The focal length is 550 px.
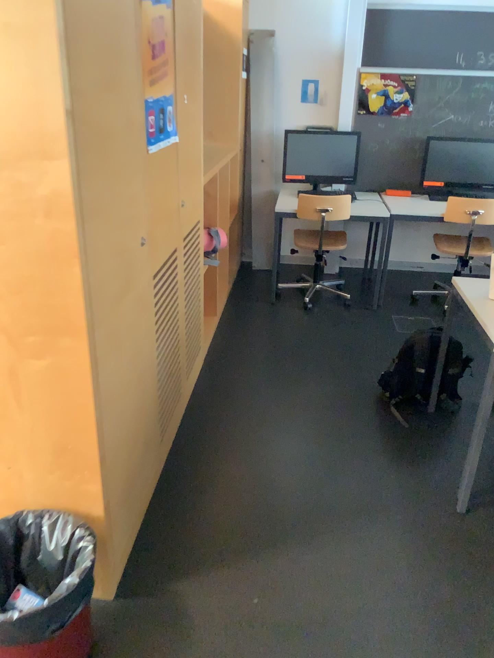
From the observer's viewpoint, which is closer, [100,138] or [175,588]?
[100,138]

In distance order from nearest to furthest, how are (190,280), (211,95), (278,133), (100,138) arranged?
(100,138)
(190,280)
(211,95)
(278,133)

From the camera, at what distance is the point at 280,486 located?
7.41ft

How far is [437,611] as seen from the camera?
1.74 meters

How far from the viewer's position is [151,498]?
214 centimetres

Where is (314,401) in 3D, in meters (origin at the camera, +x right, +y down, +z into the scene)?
(0.36, 0.42, 2.88)

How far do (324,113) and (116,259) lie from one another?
133 inches

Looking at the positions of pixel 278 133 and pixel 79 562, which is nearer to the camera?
pixel 79 562

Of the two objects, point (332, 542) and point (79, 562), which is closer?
point (79, 562)

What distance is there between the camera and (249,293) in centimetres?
433

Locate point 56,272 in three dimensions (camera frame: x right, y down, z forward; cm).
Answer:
(-45, -12, 130)

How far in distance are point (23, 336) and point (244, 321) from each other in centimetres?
251

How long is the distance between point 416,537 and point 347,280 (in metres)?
2.82

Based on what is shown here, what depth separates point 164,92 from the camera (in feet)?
6.63

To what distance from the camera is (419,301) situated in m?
4.24

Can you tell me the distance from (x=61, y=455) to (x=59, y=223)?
0.66 metres

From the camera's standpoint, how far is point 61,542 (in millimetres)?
1492

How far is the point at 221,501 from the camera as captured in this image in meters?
2.17

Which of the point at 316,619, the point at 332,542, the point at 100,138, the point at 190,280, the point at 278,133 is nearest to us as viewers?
the point at 100,138

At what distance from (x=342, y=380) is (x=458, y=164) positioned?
221cm

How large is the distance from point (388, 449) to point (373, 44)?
3228 mm

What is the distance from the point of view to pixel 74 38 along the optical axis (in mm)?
1185

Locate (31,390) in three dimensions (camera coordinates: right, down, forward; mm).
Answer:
(-564, 181, 1436)
